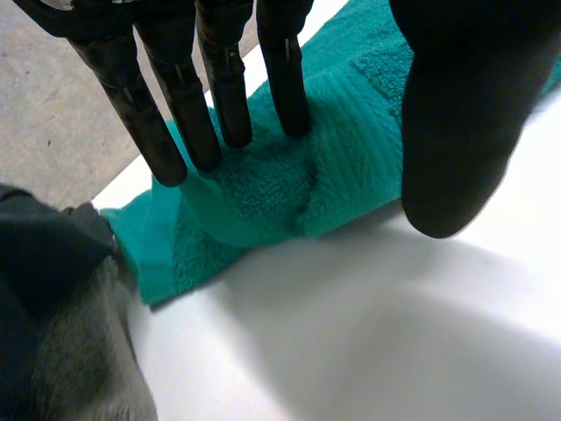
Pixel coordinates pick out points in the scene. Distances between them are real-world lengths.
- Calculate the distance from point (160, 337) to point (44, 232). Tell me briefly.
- Best guess: 3.1 in.
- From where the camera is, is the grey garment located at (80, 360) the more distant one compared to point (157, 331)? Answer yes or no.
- no
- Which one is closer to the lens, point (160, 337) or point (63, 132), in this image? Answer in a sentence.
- That would be point (160, 337).
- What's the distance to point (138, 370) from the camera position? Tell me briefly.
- Around 6.7 in.
